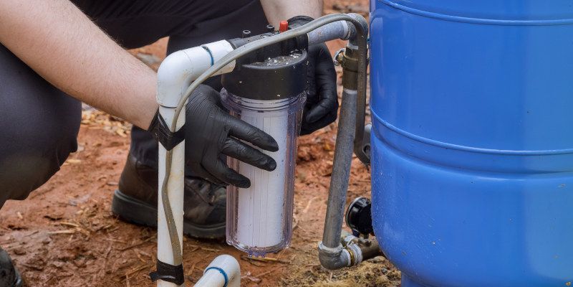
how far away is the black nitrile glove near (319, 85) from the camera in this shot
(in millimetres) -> Around 1719 millimetres.
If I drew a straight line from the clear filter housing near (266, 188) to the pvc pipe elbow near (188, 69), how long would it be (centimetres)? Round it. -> 24 centimetres or so.
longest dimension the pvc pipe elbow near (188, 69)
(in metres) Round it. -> 0.12 metres, roughly.
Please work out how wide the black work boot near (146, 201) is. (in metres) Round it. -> Close to 0.11 metres.
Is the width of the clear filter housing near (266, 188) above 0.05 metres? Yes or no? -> Yes
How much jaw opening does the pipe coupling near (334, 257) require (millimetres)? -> About 41 millimetres across.
